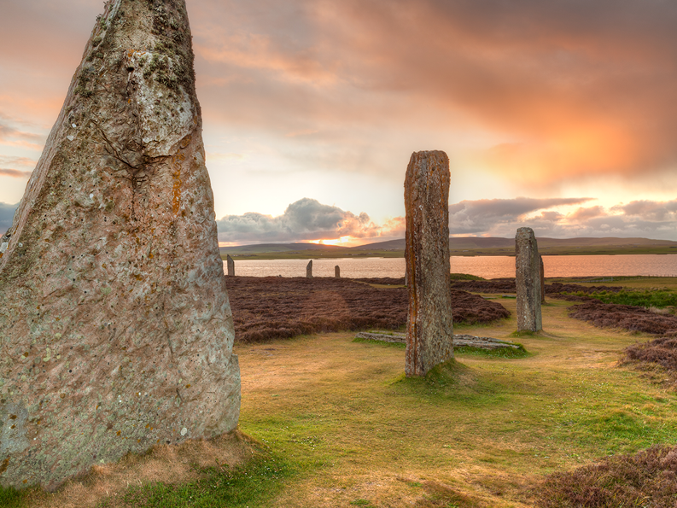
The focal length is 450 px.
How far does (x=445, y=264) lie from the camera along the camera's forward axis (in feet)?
32.3

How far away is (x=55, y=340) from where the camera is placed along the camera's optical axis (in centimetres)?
402

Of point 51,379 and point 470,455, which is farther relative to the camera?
point 470,455

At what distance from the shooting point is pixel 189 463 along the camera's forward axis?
15.2ft

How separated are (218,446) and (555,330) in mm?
16153

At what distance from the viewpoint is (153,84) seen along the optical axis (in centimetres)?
460

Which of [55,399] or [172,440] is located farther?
[172,440]

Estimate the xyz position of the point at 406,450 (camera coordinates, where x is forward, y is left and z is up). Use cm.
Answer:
(616, -91, -267)

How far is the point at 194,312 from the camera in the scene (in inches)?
192

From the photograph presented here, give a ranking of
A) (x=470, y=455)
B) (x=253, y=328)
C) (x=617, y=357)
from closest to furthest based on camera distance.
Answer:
(x=470, y=455), (x=617, y=357), (x=253, y=328)

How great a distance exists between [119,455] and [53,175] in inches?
113

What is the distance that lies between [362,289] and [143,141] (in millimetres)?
28557

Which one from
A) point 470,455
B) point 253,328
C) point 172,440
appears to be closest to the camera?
point 172,440

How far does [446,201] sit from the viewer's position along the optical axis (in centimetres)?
1011

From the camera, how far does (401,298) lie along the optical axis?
26342 millimetres

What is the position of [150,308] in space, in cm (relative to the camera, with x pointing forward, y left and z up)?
(460, 200, -58)

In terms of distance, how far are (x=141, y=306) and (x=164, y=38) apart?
2.90 meters

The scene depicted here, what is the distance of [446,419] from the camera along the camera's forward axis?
7.57 metres

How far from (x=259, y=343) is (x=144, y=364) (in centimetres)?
1127

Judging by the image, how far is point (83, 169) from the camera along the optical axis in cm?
424

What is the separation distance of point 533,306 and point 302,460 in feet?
42.9

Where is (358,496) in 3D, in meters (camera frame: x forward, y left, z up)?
(4.39, -0.18, -2.37)

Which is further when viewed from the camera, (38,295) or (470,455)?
(470,455)
